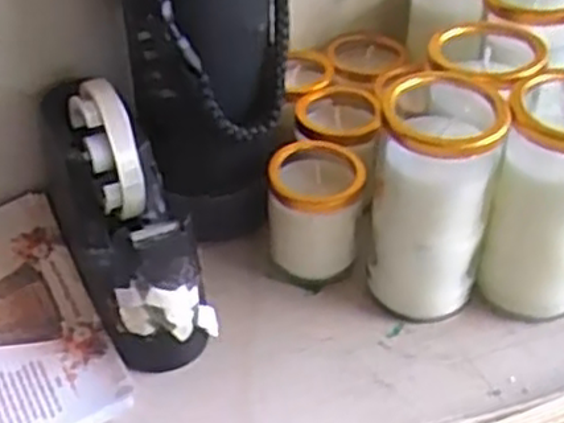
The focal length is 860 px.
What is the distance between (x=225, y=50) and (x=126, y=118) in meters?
0.082

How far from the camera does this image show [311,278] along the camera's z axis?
23.00 inches

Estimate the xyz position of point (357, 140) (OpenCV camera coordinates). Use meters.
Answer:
(0.051, -0.048, 0.593)

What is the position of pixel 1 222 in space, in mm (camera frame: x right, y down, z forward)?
(-210, 8, 631)

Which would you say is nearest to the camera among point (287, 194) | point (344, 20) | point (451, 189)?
point (451, 189)

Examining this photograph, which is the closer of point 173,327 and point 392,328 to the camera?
point 173,327

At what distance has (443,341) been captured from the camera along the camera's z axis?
1.810 ft

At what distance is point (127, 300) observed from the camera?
48.5 cm

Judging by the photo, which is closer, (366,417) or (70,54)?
(366,417)

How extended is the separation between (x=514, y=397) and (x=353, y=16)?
338 mm

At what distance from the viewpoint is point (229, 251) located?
2.008 feet

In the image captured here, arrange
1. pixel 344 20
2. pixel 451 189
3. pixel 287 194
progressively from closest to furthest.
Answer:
pixel 451 189 < pixel 287 194 < pixel 344 20

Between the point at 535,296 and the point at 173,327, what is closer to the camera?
the point at 173,327

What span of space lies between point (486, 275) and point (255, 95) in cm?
18.7

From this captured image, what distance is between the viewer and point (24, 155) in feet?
2.085

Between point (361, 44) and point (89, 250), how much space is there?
288 mm

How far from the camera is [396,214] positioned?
1.714ft

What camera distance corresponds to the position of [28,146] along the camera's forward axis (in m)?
0.631

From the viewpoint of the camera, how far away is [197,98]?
1.733 feet

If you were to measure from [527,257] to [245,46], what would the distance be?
0.720 feet

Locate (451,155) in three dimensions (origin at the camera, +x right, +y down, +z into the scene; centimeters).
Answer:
(9.1, -3.0, 47.7)

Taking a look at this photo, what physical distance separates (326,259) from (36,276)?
7.91 inches

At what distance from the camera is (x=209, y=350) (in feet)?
1.741
